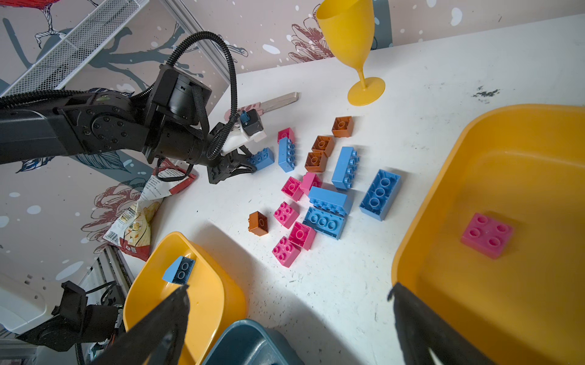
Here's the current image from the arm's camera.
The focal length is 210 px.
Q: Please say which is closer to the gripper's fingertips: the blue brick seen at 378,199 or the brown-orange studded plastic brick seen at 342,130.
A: The blue brick
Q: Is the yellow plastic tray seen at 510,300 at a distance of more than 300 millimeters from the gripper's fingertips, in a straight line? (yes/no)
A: No
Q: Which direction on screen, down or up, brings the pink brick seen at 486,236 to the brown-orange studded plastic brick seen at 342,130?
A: Up
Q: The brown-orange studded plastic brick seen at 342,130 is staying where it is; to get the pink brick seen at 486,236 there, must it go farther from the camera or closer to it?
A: Farther
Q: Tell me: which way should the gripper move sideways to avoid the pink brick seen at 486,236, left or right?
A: Left
